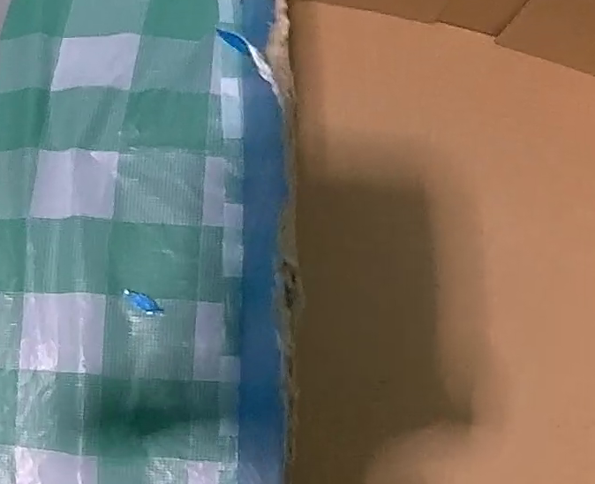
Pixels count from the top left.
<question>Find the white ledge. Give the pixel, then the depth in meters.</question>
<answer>I can't tell, because I don't see any white ledge.</answer>
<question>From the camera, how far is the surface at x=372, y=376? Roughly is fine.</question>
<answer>0.20 m</answer>
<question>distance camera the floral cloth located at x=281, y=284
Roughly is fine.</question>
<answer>No floral cloth in view, so I can't say.</answer>
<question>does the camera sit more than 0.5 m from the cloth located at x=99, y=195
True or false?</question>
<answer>False</answer>
